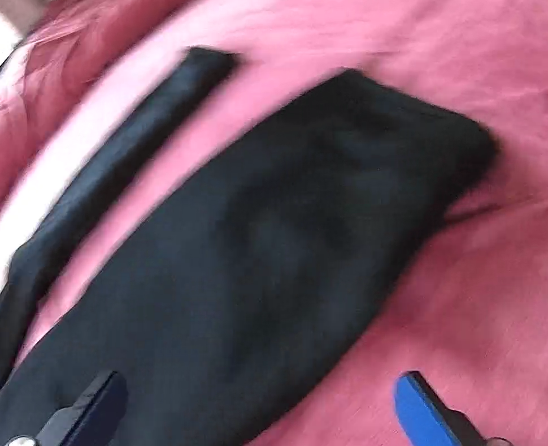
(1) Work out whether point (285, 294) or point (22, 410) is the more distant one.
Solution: point (22, 410)
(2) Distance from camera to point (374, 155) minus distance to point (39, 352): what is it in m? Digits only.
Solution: -0.051
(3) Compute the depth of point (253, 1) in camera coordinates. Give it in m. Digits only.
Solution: 0.486
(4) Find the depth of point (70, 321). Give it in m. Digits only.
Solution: 0.221
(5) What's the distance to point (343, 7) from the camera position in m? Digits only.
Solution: 0.312
